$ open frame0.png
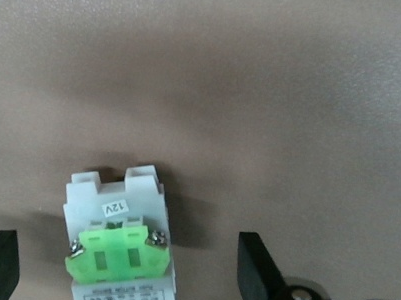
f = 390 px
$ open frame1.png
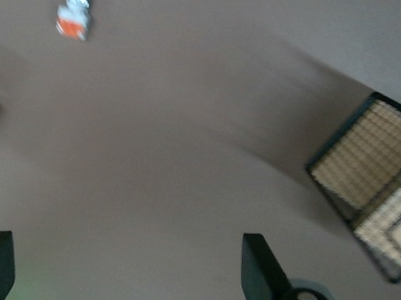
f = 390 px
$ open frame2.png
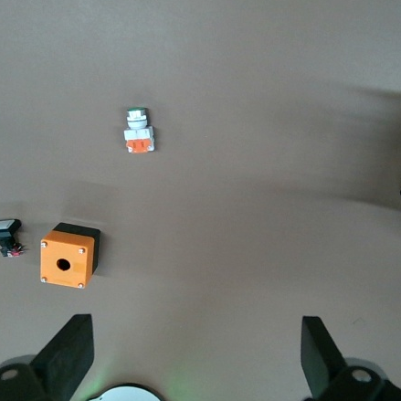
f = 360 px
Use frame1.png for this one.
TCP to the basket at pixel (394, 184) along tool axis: 11.3 inches.
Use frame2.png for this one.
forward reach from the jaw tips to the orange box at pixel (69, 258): 14.7 inches.
